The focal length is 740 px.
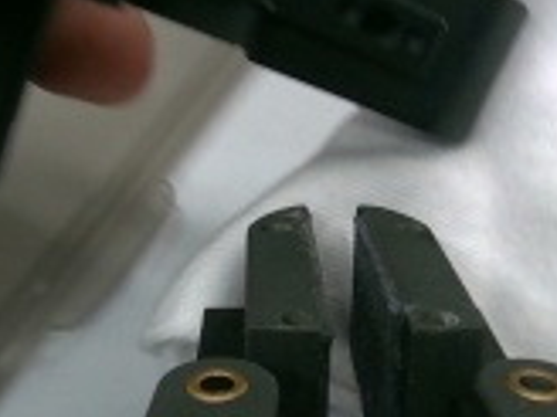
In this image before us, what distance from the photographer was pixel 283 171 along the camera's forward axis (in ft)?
0.58

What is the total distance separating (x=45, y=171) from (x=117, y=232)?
3.2 centimetres

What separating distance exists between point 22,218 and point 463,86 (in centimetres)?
12.0

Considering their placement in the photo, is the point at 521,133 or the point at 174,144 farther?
the point at 174,144

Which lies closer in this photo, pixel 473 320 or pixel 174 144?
pixel 473 320

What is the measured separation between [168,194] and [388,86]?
8.4 centimetres

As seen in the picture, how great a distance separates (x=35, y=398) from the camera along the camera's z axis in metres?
0.15

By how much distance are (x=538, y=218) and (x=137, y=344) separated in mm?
88

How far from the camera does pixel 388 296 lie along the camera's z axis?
80 mm

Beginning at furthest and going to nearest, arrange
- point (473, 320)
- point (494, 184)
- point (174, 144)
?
point (174, 144)
point (494, 184)
point (473, 320)

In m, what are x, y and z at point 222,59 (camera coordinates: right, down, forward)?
(-0.016, -0.041, 0.205)

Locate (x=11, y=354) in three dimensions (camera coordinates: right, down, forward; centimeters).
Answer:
(-5.6, 3.1, 15.3)

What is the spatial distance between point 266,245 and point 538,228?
1.35 inches

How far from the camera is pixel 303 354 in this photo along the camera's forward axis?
76 millimetres

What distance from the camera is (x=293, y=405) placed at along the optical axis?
7.7cm

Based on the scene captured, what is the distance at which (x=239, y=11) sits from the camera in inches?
3.58

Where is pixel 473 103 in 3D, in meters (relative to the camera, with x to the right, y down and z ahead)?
(0.027, -0.015, 0.104)

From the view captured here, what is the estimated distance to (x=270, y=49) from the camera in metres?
0.10

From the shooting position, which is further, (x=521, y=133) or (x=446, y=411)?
(x=521, y=133)

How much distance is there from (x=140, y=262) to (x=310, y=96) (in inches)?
2.46

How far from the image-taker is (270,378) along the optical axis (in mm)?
71

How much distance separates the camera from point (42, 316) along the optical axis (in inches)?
6.20

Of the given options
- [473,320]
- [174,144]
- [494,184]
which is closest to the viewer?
[473,320]
